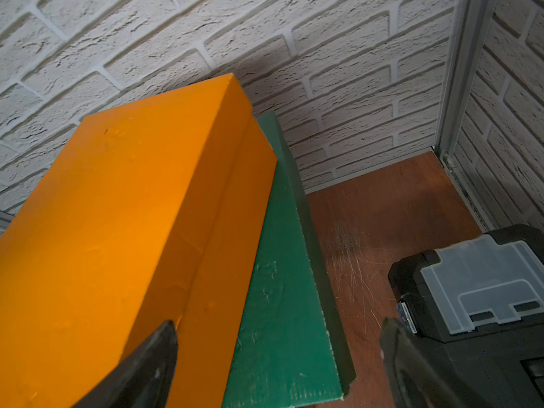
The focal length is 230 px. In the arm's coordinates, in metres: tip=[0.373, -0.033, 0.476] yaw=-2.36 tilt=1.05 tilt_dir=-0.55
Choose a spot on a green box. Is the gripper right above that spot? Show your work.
Green box: pixel (293, 367)
Where the gripper would land: (343, 344)
Offset right in the picture ≈ -0.038 m
Offset up in the picture ≈ -0.016 m
Picture right, in the arm's axes = (cos(yaw), sin(yaw)) = (cos(-2.36), sin(-2.36)) = (-0.710, -0.704)
Picture up, in the arm's axes = (-sin(yaw), cos(yaw)) = (0.704, -0.710)
Move = offset right · picture right + offset up · picture up = -0.038 · (-0.710, -0.704) + (-0.016) · (0.704, -0.710) = (0.016, 0.038) m
Target = tip + move = (0.373, -0.033) + (0.016, 0.038) = (0.389, 0.005) m
Length of the move = √(0.016² + 0.038²) = 0.041 m
Lined up (within 0.02 m)? 0.041 ≥ 0.02, so no
